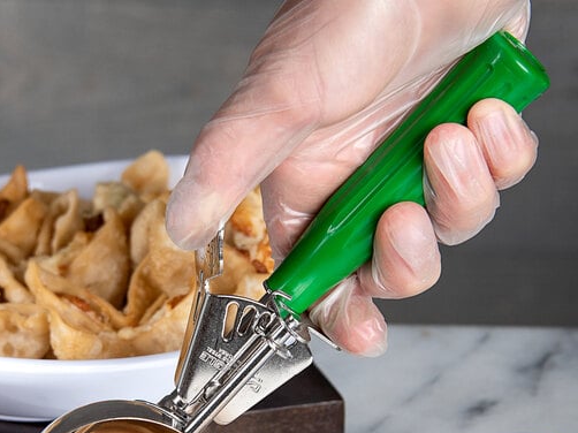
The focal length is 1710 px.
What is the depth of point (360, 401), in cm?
77.8
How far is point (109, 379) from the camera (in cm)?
67.2
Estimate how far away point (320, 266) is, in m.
0.589
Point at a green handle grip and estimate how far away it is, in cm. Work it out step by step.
Location: (400, 169)
Edges: (275, 298), (519, 43)
Apparent size = √((519 - 275)² + (298 - 43)²) = 353 px
Physical size ≈ 12.1 cm
Distance from the camera = focal length · physical size / apparent size = 1710 · 12.1 / 353 = 58.6 cm
